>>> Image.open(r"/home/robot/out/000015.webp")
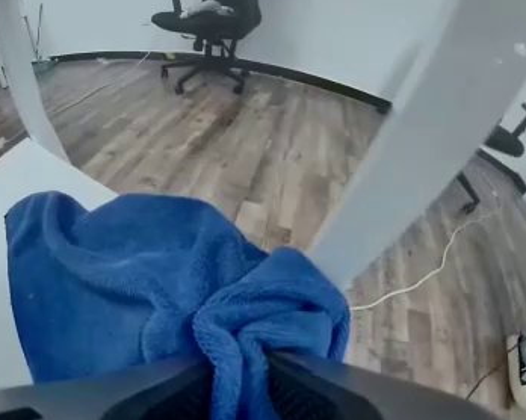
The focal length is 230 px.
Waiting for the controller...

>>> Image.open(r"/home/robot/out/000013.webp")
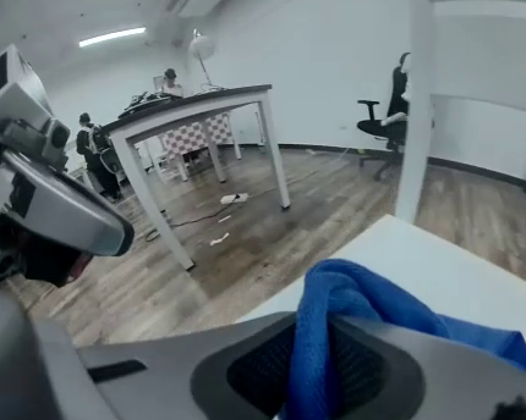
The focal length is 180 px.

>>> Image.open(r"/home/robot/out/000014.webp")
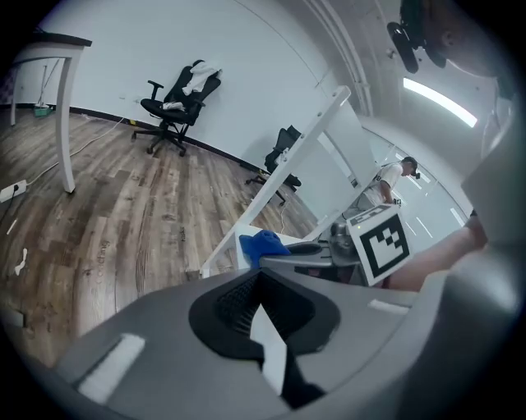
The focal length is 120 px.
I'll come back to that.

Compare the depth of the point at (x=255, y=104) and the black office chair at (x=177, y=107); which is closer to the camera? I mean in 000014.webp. black office chair at (x=177, y=107)
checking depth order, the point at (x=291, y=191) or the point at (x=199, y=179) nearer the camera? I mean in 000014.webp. point at (x=199, y=179)
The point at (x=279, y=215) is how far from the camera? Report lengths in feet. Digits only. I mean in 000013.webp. 4.0
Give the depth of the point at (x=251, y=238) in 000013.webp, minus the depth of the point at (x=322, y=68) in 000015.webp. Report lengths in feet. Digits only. -1.9
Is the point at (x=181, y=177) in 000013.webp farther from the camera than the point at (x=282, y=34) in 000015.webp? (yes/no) Yes.
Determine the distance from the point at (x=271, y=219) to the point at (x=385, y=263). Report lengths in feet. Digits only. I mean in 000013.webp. 3.3
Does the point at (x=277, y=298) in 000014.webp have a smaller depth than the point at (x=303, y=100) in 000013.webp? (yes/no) Yes.
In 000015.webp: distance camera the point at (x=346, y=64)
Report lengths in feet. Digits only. 5.2
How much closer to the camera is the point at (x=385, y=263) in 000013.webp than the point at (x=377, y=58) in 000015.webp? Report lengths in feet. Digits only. 4.3
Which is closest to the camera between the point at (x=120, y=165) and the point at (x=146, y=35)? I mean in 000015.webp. point at (x=120, y=165)
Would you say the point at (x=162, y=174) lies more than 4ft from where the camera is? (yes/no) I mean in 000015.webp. No.
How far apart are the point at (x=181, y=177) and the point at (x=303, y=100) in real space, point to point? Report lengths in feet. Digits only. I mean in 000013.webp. 6.9
